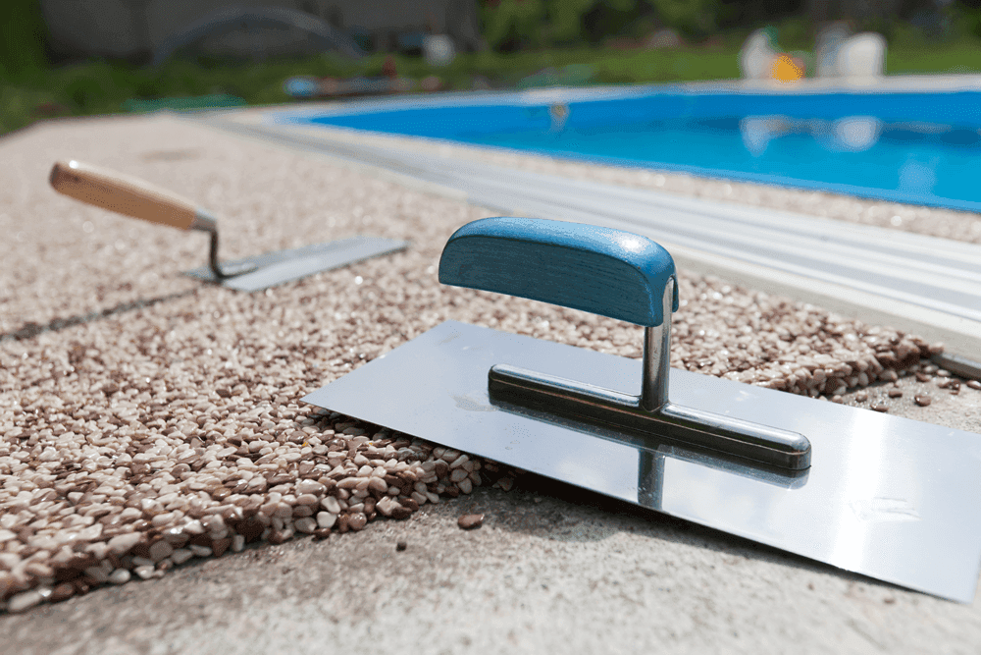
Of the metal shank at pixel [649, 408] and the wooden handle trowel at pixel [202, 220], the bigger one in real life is the wooden handle trowel.
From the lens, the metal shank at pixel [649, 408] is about 43 centimetres away.
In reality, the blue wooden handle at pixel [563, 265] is 3 centimetres wide.
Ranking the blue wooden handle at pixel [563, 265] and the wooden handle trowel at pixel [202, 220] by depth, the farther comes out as the wooden handle trowel.
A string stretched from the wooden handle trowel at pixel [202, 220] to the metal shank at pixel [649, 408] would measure 38 centimetres.
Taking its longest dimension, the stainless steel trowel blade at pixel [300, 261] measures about 18 centimetres.
